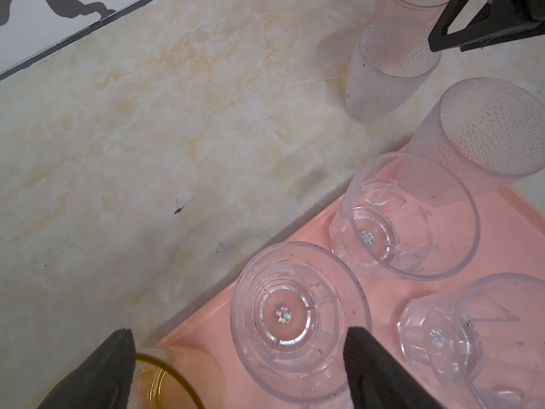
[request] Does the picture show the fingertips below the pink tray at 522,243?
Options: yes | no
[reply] yes
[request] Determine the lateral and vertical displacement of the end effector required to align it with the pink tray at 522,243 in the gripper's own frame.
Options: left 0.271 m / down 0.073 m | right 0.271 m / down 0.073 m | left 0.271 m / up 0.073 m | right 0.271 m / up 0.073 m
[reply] right 0.271 m / down 0.073 m
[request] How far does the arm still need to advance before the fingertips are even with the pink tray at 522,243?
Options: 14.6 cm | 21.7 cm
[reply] 14.6 cm
